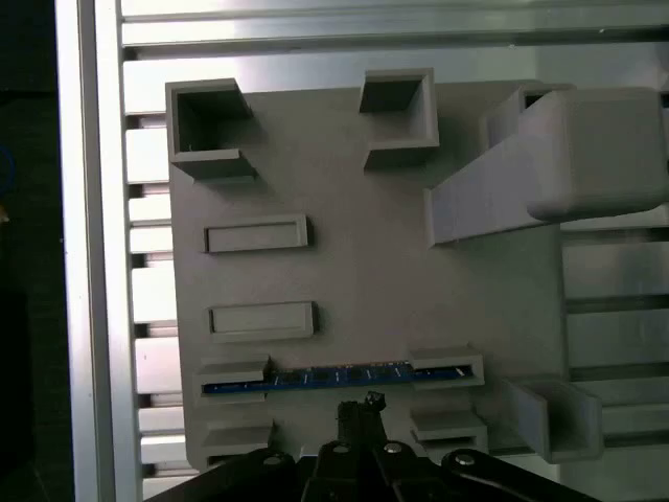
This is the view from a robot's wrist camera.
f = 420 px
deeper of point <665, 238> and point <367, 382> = point <665, 238>
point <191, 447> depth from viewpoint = 22.7 cm
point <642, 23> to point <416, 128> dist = 15.8 cm
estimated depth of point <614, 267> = 24.0 cm
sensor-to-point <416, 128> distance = 21.5 cm
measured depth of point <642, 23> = 24.2 cm
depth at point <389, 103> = 22.1 cm
